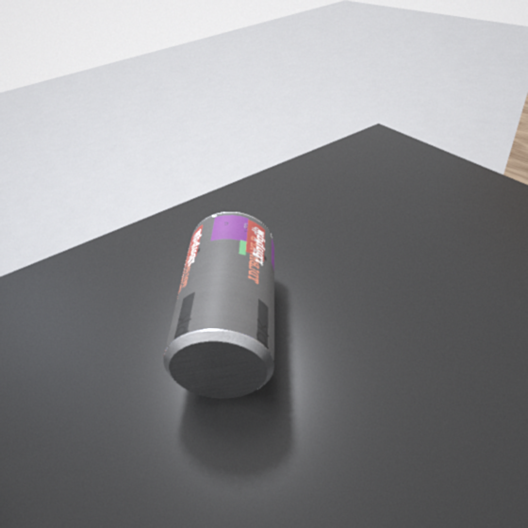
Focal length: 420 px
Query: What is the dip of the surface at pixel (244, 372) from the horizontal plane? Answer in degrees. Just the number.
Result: 90
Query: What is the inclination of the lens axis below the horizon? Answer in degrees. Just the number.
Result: 41
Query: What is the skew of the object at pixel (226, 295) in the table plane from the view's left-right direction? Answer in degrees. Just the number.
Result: 89
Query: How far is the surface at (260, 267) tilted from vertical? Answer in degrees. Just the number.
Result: 38
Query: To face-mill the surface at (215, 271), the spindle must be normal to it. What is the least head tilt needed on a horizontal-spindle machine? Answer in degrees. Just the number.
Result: 88
